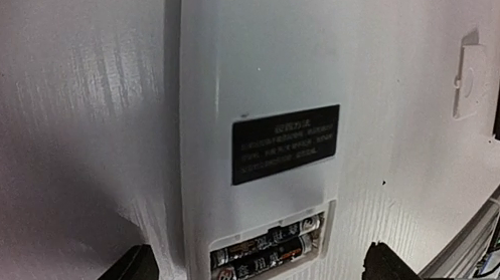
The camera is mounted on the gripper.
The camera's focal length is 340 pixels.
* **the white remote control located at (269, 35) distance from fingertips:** 7 centimetres
